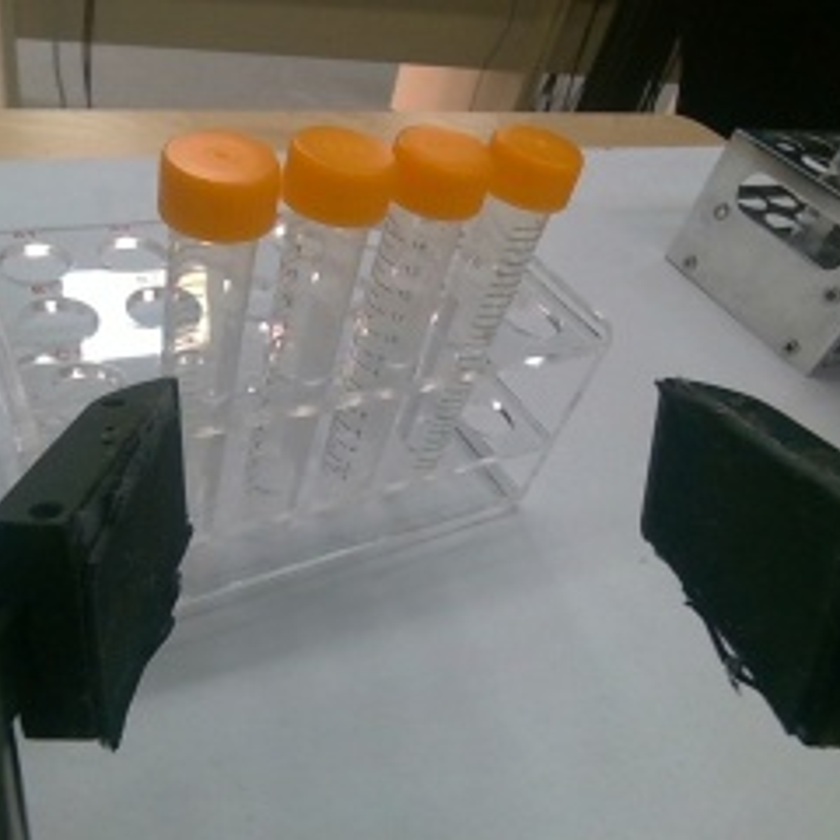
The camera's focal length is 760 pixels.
Q: Holding the camera still, in which sideways direction must the orange cap at (218, 166) be moved to be centred in the image?
A: Right
Q: Does the orange cap at (218, 166) come in wider than 0.01 meters? Reply YES or NO.
A: YES
